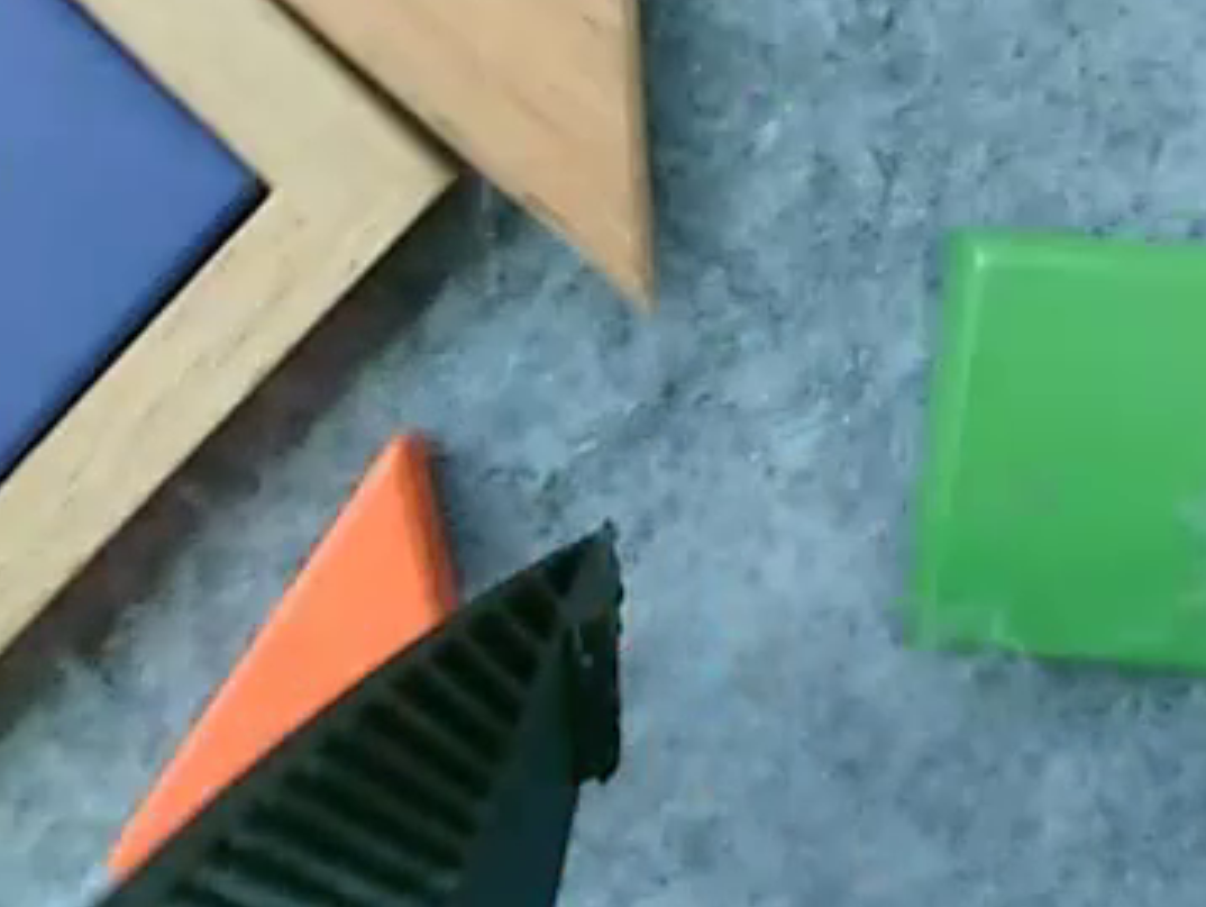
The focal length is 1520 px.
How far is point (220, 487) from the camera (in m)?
0.13
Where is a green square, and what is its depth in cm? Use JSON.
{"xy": [1147, 450], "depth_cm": 12.5}
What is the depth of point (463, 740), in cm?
10.5
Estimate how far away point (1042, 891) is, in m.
0.14
